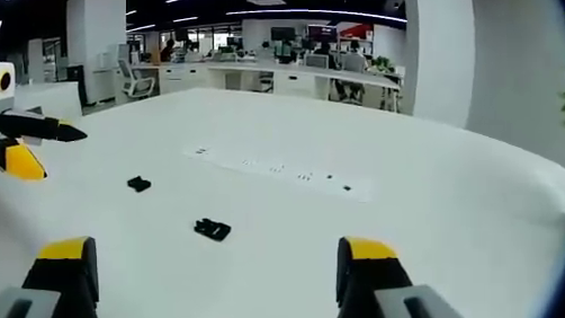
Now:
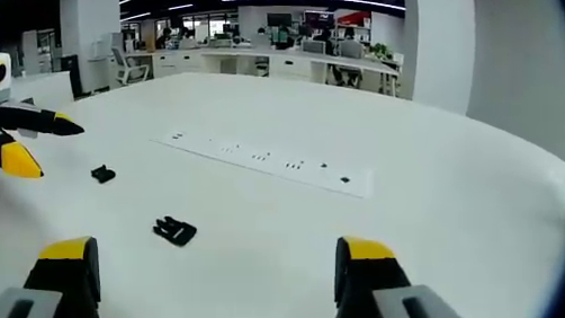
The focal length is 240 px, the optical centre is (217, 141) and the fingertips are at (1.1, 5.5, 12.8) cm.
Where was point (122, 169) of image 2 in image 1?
[155, 180]
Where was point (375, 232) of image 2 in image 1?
[377, 235]
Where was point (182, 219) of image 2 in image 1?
[215, 221]
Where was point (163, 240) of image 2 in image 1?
[191, 241]
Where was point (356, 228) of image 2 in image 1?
[358, 231]
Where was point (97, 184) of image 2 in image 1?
[132, 193]
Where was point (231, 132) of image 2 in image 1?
[243, 145]
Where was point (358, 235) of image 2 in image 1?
[360, 235]
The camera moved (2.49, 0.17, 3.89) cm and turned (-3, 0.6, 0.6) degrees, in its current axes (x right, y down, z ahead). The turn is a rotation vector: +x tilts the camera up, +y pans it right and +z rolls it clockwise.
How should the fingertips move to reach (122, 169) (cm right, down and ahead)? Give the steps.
Same point in image 1: (155, 180)
Lens distortion: too large to triangulate
Depth by eye: about 26.5 cm
Right of the camera: about -11.2 cm
Down from the camera: about 3.4 cm
From the fingertips = (right, down, depth) - fingertips = (-11.2, 3.4, 26.5) - (1.1, 5.5, 12.8) = (-12.3, -2.1, 13.7) cm
Between the fingers? no
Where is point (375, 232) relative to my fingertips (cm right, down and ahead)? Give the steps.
Same point in image 1: (377, 235)
Lens distortion: too large to triangulate
Depth by eye: about 15.4 cm
Right of the camera: about 12.9 cm
Down from the camera: about 7.5 cm
From the fingertips = (right, down, depth) - fingertips = (12.9, 7.5, 15.4) - (1.1, 5.5, 12.8) = (11.8, 2.0, 2.6) cm
Between the fingers? no
